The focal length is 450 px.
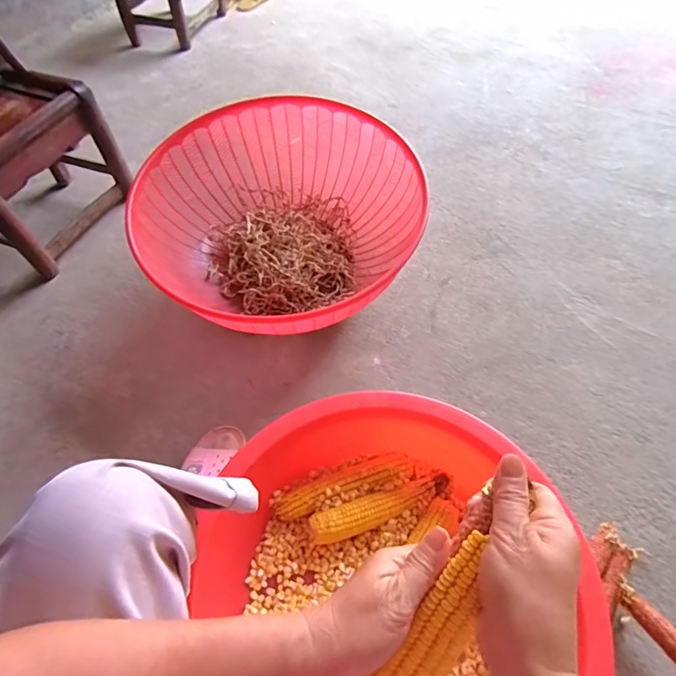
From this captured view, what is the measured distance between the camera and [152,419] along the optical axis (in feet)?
2.797

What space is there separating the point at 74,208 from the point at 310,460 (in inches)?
43.65

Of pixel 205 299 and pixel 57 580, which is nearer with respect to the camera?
pixel 57 580

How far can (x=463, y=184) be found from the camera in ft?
4.015

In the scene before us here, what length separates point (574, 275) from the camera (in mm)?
1021

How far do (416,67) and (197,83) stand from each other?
80.3 centimetres

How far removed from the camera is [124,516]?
1.079 feet

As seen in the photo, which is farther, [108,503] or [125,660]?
[108,503]

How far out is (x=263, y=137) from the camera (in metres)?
1.066

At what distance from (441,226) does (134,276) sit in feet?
2.530

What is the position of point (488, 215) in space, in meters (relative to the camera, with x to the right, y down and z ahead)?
(0.387, -0.316, 1.150)

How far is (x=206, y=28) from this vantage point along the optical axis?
6.201 ft

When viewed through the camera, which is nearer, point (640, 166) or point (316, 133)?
point (316, 133)

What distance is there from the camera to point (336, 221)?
43.10 inches

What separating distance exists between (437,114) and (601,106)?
0.507 m

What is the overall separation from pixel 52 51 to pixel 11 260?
4.810 feet

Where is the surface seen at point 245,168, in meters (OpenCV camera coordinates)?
(-0.226, -0.414, 1.093)

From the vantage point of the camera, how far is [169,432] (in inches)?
33.01

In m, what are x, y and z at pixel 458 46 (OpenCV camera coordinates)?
(0.460, -1.118, 1.711)

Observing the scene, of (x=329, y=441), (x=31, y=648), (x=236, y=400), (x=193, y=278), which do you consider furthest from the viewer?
(x=193, y=278)

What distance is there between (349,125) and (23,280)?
2.786 feet

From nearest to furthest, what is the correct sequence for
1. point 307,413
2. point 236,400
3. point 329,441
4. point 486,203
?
point 307,413
point 329,441
point 236,400
point 486,203

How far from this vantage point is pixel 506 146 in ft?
4.334
